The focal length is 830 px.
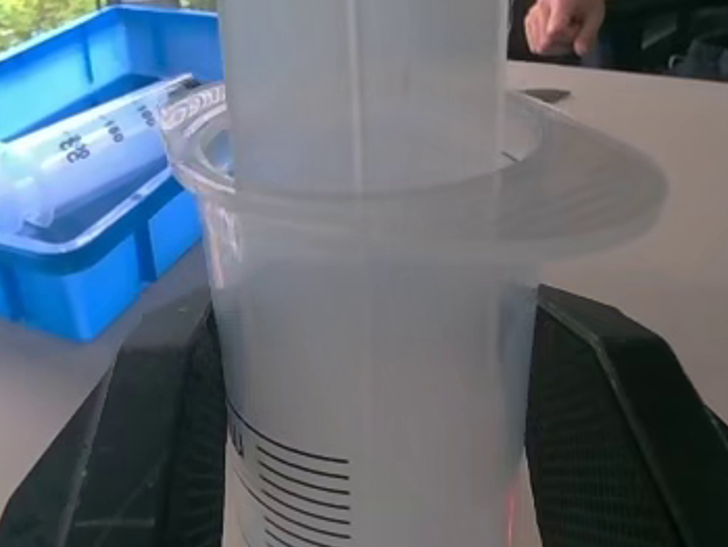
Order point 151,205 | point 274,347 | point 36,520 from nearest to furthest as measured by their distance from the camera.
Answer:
point 36,520
point 274,347
point 151,205

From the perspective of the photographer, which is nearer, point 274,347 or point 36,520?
point 36,520

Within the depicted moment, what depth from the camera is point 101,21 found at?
64.8 centimetres

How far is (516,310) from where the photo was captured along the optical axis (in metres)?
0.085

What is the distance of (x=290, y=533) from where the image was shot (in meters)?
0.093

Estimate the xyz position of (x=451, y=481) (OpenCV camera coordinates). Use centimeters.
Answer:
(0.9, 2.2, 8.9)

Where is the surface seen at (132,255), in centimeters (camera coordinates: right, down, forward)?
(-11.6, -0.9, 40.5)

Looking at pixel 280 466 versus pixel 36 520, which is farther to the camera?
pixel 280 466

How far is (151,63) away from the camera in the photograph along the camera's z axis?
0.680 meters

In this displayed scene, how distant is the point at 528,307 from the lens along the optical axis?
0.087 metres

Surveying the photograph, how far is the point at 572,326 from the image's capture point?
0.272ft

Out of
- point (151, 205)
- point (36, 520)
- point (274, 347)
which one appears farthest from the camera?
point (151, 205)

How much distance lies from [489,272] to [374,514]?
0.029 metres

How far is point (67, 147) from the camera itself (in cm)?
45.1

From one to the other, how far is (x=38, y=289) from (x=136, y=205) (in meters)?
0.060

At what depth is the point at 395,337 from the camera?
0.082m

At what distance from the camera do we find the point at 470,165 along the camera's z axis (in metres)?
0.079

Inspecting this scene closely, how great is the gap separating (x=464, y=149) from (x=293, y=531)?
0.047m

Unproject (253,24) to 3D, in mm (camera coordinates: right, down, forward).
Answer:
(-10, -23, 75)

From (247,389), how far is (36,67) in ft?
1.848

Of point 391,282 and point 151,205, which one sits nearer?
point 391,282

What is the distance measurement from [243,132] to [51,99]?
0.569 meters

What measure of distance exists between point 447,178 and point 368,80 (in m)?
0.012
